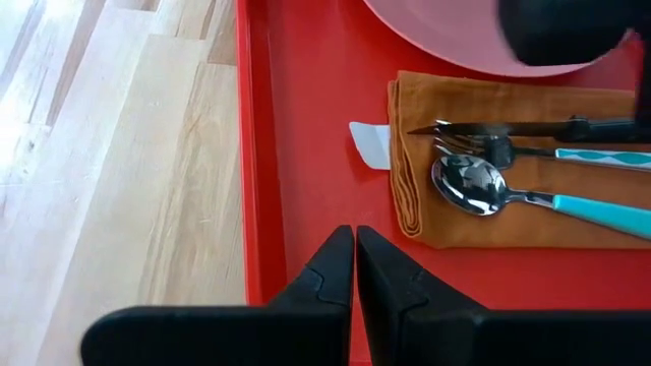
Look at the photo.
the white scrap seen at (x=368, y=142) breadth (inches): 1.0
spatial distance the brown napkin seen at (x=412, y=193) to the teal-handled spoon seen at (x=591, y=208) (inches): 4.8
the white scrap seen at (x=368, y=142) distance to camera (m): 0.236
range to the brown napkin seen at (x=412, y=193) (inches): 8.4
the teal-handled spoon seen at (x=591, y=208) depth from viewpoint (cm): 21.8
